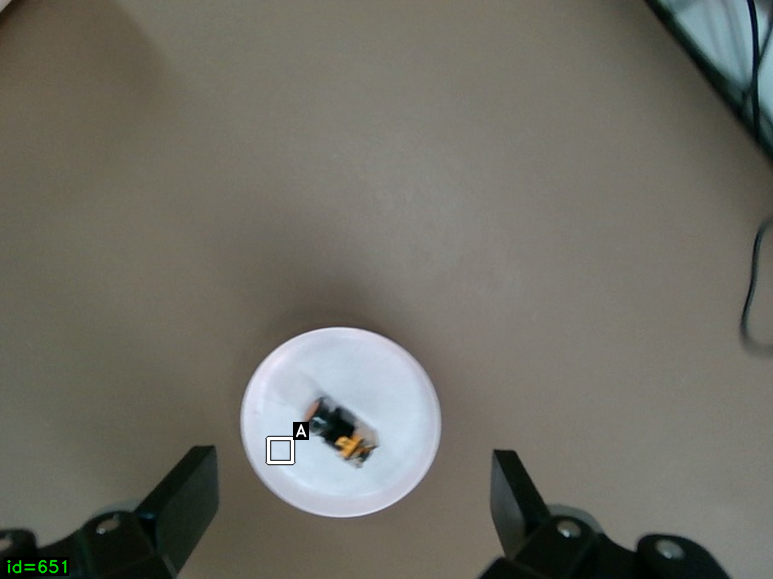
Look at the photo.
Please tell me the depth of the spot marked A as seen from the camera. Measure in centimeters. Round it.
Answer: 45
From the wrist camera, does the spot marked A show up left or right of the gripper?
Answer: left
